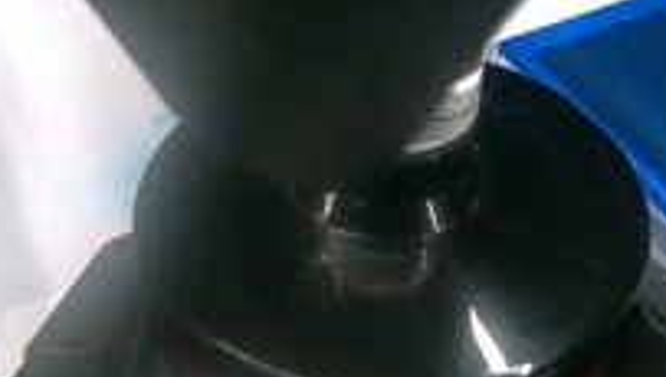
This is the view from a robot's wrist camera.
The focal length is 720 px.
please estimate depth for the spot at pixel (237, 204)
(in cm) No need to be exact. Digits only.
8
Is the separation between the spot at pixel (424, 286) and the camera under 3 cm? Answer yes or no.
No.
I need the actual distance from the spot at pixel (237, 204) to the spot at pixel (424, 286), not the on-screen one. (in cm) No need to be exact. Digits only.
2
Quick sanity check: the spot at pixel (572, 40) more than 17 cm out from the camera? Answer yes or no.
Yes.
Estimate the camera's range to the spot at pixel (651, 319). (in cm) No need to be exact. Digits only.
8
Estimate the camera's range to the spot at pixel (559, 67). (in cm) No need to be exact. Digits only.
23
